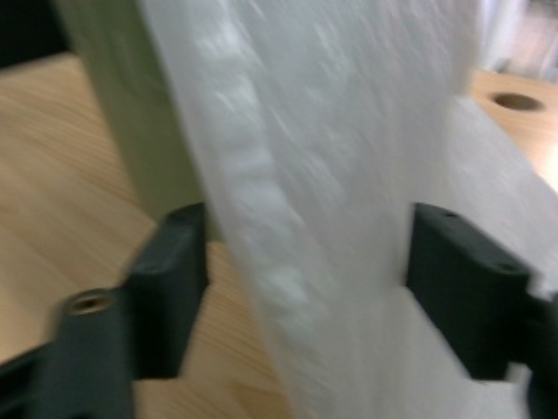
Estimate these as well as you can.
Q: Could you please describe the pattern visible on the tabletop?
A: The tabletop has a light brown wood grain pattern.
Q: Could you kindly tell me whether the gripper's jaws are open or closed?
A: Open
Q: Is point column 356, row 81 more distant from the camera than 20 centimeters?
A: No.
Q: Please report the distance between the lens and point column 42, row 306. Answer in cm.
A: 20.2 centimeters.
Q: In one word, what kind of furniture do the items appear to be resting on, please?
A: Table
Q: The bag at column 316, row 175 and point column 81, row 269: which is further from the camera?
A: Point column 81, row 269.
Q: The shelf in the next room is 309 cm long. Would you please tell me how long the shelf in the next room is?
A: The shelf in the next room is 309 cm long.
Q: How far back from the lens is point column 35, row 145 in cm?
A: 33.7 centimeters.
